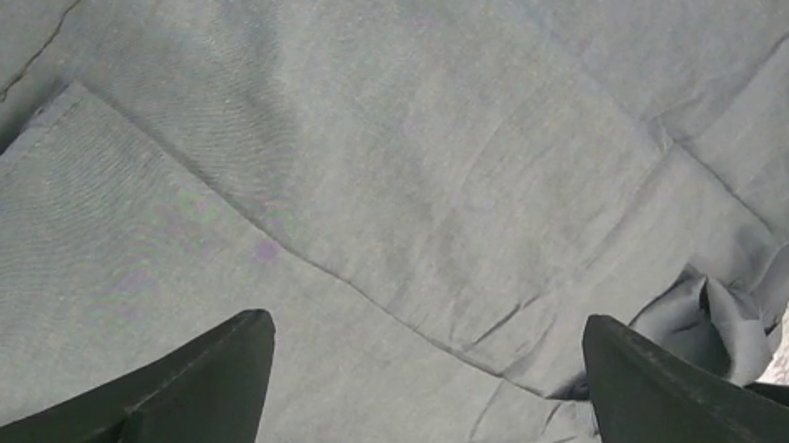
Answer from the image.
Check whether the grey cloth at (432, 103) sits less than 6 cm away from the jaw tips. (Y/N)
N
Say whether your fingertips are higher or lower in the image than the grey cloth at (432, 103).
lower
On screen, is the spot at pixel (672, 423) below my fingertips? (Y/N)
Y
